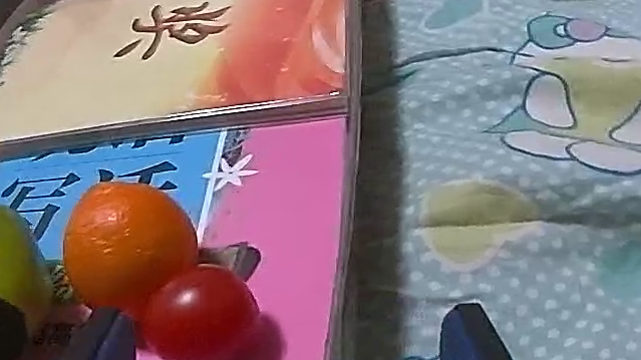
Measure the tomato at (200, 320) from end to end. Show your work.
True size ≈ 2.6 cm
Endpoints: (169, 283), (234, 359)
Size in the image = √((234 − 169)² + (359 − 283)²) = 100 px
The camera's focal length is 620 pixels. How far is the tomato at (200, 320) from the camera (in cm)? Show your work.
Depth = focal length × true size / size in the image = 620 × 2.6 / 100 = 16.1 cm
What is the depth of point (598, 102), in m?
0.20
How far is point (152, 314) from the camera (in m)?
0.16
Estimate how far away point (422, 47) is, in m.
0.26
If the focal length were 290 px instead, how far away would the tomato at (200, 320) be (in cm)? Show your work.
Depth = focal length × true size / size in the image = 290 × 2.6 / 100 = 7.5 cm
